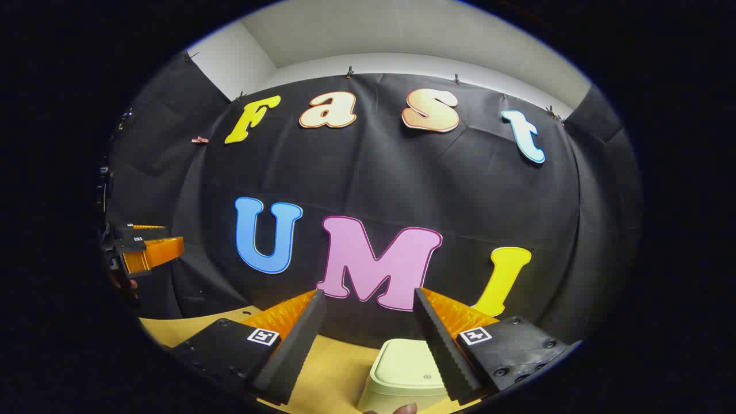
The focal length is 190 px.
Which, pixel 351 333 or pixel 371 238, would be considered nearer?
pixel 371 238

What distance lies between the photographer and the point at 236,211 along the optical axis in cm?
57.5

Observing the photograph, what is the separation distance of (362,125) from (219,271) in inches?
38.57

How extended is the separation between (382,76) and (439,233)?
72.8 centimetres

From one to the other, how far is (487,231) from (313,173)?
563 mm

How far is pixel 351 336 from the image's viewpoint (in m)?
0.566

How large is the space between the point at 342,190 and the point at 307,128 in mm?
304

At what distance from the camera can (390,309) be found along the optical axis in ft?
1.644

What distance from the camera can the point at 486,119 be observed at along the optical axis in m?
0.465

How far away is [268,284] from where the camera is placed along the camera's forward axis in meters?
0.599

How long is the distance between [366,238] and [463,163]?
0.380 metres

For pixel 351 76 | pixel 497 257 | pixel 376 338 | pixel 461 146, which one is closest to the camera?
pixel 497 257

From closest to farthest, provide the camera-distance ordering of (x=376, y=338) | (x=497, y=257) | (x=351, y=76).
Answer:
(x=497, y=257) → (x=376, y=338) → (x=351, y=76)

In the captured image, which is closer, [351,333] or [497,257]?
[497,257]

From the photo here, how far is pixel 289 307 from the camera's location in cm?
10.5

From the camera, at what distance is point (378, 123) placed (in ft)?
1.769

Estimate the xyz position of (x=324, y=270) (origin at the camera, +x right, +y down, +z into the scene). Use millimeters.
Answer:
(-137, 199, 538)

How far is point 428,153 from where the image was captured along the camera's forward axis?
50.1 centimetres

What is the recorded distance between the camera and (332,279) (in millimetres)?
533

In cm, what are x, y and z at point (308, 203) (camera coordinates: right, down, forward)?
(-18.4, -3.5, 55.0)

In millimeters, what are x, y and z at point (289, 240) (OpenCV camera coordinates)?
(-253, 98, 553)

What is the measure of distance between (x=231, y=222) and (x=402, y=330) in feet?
2.550

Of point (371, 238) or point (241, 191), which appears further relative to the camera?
point (241, 191)
